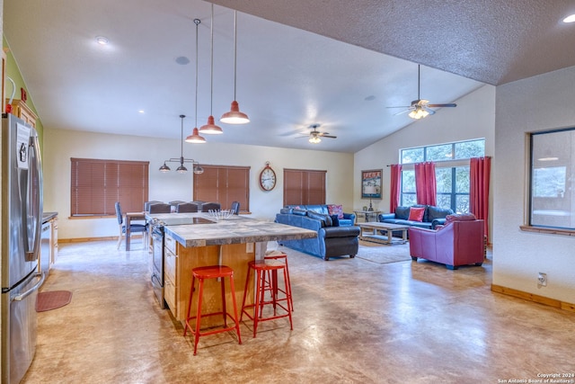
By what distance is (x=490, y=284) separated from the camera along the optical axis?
4477 mm

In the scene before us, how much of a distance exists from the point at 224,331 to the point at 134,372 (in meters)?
0.73

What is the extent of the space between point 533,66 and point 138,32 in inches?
184

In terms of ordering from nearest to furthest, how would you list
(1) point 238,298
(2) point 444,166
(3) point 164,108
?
(1) point 238,298
(3) point 164,108
(2) point 444,166

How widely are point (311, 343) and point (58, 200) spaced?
7234 mm

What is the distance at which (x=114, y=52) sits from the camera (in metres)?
4.57

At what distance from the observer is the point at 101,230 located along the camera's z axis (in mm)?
7805

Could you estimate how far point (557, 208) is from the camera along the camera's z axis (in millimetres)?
3664

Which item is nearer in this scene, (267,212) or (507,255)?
(507,255)

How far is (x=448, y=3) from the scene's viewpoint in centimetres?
222

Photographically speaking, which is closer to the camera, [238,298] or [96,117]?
[238,298]

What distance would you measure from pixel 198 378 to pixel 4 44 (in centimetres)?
495

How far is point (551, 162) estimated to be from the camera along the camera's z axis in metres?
3.71

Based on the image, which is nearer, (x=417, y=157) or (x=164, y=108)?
(x=164, y=108)

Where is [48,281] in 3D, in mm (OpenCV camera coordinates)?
(-3329, 1237, 4480)

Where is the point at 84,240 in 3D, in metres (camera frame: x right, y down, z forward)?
(-4.81, 1.15, 7.61)

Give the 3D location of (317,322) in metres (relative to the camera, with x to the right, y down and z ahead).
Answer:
(0.29, 1.27, 3.15)

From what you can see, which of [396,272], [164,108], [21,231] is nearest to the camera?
[21,231]

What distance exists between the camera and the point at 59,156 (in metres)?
7.36

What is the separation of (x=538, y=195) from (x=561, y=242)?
1.89 ft

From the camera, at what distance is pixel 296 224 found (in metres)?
6.77

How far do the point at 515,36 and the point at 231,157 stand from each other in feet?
24.3

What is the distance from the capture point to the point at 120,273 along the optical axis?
192 inches
